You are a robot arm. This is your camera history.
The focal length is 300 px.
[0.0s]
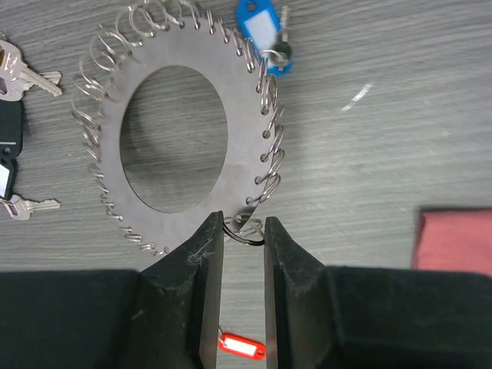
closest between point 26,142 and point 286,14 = point 286,14
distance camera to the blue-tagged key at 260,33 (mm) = 176
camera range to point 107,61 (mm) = 199
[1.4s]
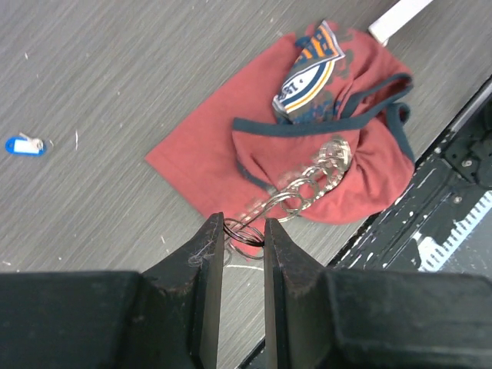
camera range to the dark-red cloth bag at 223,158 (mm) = 401
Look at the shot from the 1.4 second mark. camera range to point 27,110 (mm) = 388
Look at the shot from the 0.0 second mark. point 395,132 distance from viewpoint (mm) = 192
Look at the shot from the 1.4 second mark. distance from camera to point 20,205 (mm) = 392
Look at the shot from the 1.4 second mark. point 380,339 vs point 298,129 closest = point 380,339
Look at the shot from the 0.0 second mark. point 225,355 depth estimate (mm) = 296
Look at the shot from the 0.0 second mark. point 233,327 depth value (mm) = 279
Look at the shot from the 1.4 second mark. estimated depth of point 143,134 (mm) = 402
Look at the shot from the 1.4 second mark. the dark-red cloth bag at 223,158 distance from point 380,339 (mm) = 376
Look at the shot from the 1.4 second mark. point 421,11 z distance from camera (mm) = 431
